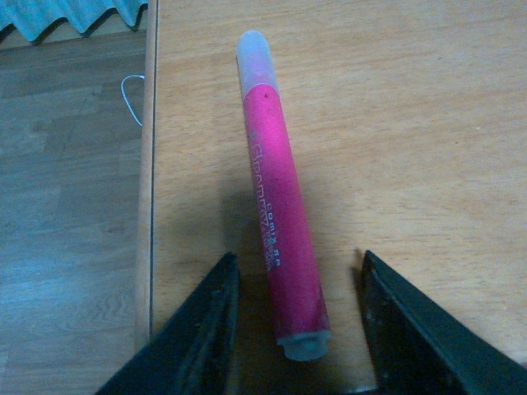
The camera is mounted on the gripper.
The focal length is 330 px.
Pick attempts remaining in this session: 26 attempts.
How wide does the pink marker located at <276, 198> measure in centimeters? Answer in JSON.
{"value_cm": 1.5}
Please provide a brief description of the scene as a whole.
A pink pen-shaped marker with pale ends lies on a light brown wooden surface. Two dark, ridged gripper fingers are positioned on either side of its lower end. A greyish floor and a piece of teal fabric are visible to the left.
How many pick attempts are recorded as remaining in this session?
26 attempts
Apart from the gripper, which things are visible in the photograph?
Pink marker, wooden tabletop, grey floor, teal fabric
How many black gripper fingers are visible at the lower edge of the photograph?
Two
